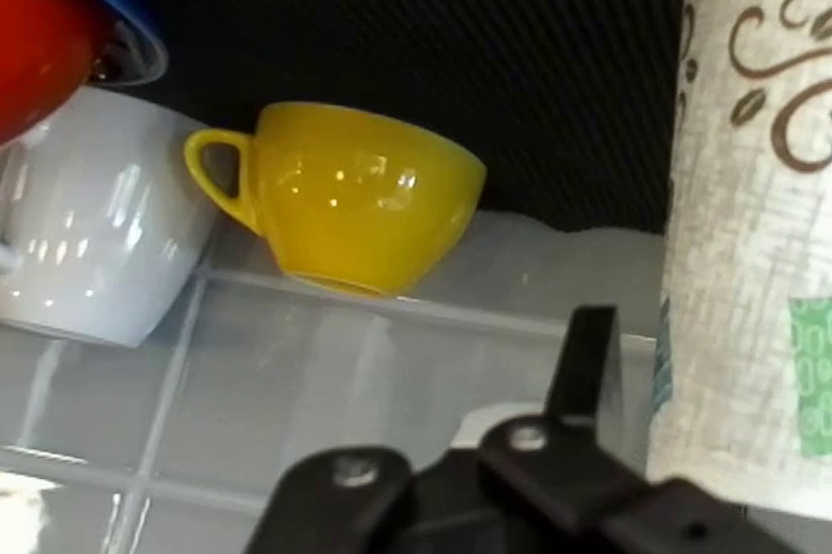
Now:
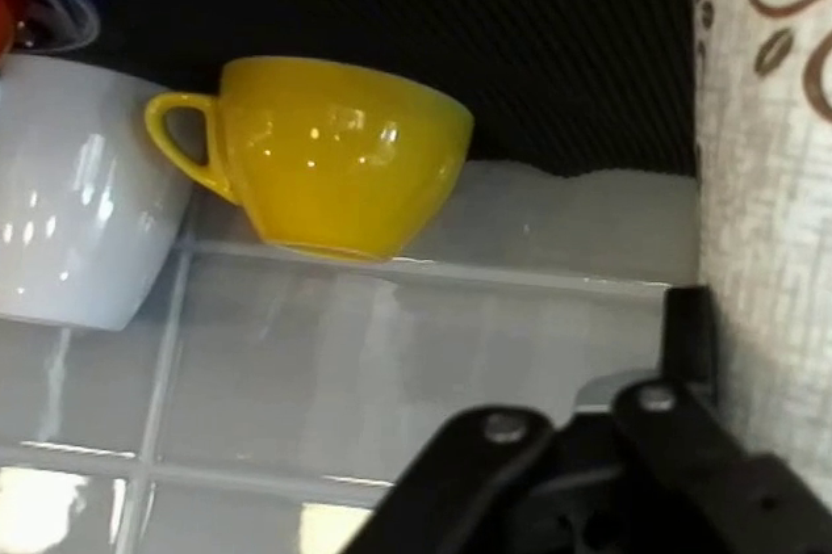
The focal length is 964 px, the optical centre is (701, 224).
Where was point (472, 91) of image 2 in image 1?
[489, 147]
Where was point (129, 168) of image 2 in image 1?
[161, 197]
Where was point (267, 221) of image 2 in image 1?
[288, 253]
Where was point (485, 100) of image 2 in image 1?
[500, 156]
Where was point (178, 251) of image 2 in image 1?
[195, 277]
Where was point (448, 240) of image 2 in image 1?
[452, 284]
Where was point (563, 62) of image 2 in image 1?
[575, 125]
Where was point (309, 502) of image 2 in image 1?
hidden
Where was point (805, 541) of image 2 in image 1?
on the gripper
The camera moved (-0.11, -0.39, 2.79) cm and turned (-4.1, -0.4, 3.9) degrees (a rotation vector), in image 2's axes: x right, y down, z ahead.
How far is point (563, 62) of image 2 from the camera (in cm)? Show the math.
Match in image 1: (575, 125)
Lens distortion: small
With the camera's turn undone = (575, 125) rotated by (4.1, 0.4, -3.9) degrees = (572, 64)
Shift in x = 572 − 563 = 9 px, too small to triangulate
Depth ≈ 30.7 cm
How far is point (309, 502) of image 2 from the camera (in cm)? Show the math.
Match in image 1: hidden, so can't triangulate
Depth ≈ 45.0 cm
